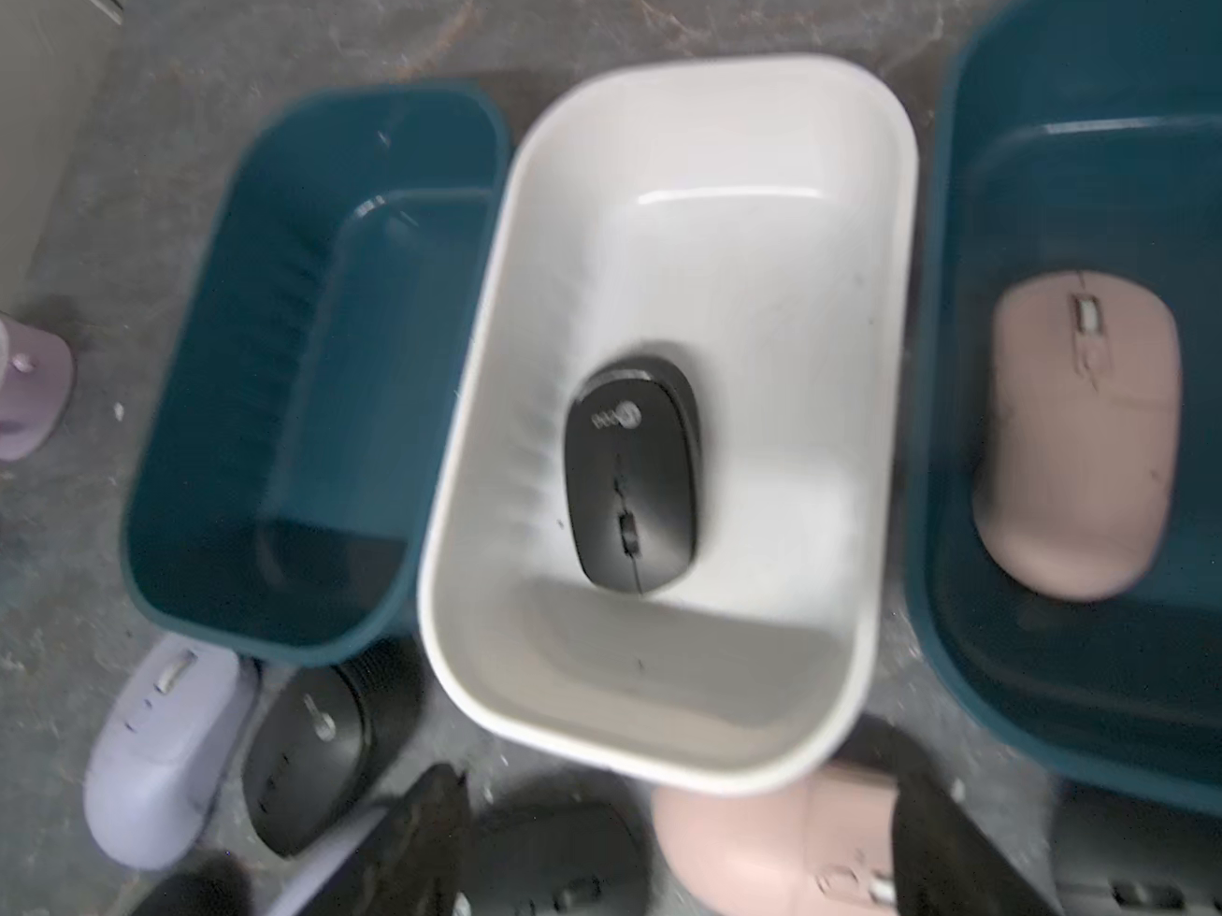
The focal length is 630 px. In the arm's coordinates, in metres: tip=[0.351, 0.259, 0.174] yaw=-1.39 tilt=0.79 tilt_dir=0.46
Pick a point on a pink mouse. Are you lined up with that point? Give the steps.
Pink mouse: pixel (790, 868)
Where the gripper would land if lowered straight down: (797, 702)
Gap right in the image ~ -0.001 m
Gap up in the image ~ -0.046 m
Image right, in the arm's axes = (cos(yaw), sin(yaw)) = (cos(-1.39), sin(-1.39)) = (0.180, -0.984)
Image up, in the arm's axes = (-sin(yaw), cos(yaw)) = (0.984, 0.180)
Move = gap right * image right + gap up * image up = -0.001 * (0.180, -0.984) + (-0.046) * (0.984, 0.180) = (-0.045, -0.007) m
Goal = tip + move = (0.351, 0.259) + (-0.045, -0.007) = (0.306, 0.252) m
Length of the move = sqrt((-0.045)**2 + (-0.007)**2) = 0.046 m
Lined up (within 0.02 m)? 0.046 >= 0.02, so no
